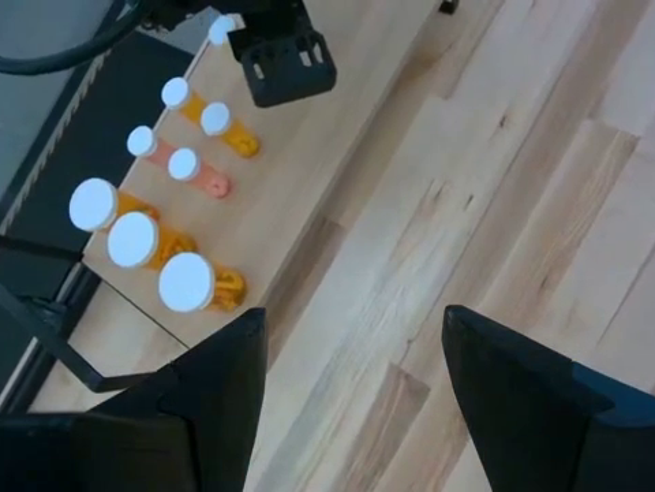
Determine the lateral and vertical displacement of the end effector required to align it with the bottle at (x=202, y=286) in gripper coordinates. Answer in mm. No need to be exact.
93 millimetres left; 81 millimetres down
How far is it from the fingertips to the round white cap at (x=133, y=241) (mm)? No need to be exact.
291 millimetres
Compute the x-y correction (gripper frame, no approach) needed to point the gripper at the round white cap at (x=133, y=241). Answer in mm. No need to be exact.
156 millimetres left; 58 millimetres down
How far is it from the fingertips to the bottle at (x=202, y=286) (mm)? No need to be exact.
236 millimetres
